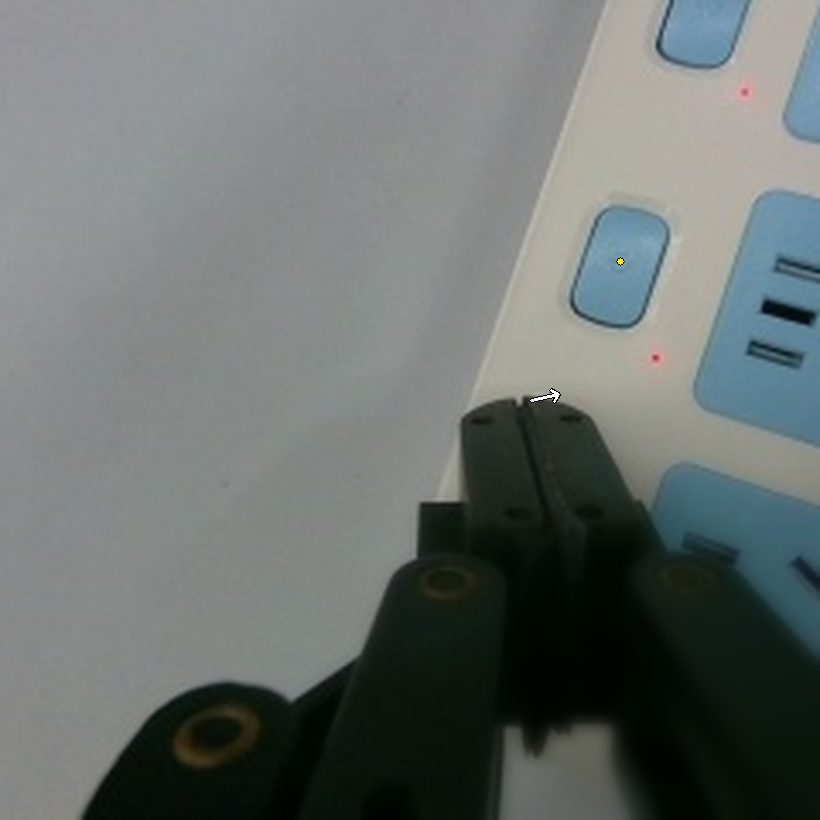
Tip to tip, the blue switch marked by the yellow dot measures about 0.018 m.
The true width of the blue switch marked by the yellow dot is 0.011 m.
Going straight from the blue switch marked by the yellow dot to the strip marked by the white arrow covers 0.022 m.
